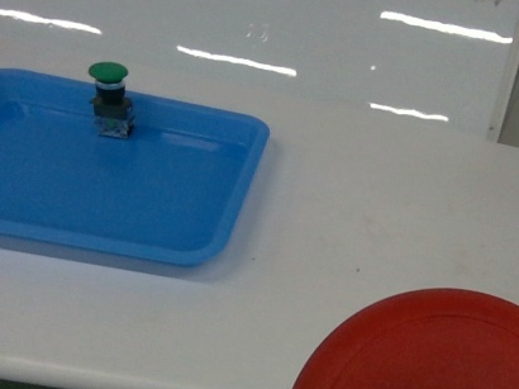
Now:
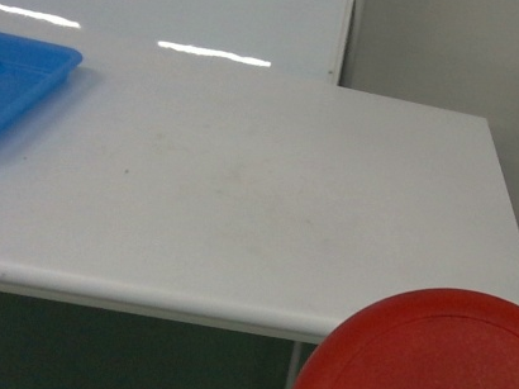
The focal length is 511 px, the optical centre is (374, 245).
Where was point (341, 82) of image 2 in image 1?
[500, 139]
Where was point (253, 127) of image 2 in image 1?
[449, 201]
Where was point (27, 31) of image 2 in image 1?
[186, 91]
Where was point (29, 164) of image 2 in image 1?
[261, 266]
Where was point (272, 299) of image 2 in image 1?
out of view
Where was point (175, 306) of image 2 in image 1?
out of view
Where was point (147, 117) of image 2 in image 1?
[345, 195]
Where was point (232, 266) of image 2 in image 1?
hidden
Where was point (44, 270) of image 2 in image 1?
out of view
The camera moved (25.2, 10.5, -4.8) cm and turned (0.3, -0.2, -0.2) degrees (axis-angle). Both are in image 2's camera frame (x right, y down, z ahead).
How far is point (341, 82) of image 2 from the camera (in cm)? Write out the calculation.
Same point in image 1: (500, 139)
Lens distortion: small
Without the rotation = (500, 139) rotated by (-0.3, 0.2, 0.2) degrees = (502, 142)
Parallax in x = 502 - 341 = 161 px
Pixels from centre = 502 - 374 = 128 px
Depth = (focal length · move right - pixels from centre · move ahead) / parallax = (511 · 25.2 - 128 · (-4.8)) / 161 = (12877.2 - (-614.4)) / 161 = 13491.6 / 161 = 83.8 cm
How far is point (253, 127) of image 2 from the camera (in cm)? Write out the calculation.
Same point in image 1: (449, 201)
Lens distortion: small
Without the rotation = (449, 201) rotated by (-0.3, 0.2, 0.2) degrees = (451, 204)
Parallax in x = 451 - 253 = 198 px
Pixels from centre = 451 - 374 = 77 px
Depth = (focal length · move right - pixels from centre · move ahead) / parallax = (511 · 25.2 - 77 · (-4.8)) / 198 = (12877.2 - (-369.6)) / 198 = 13246.8 / 198 = 66.9 cm
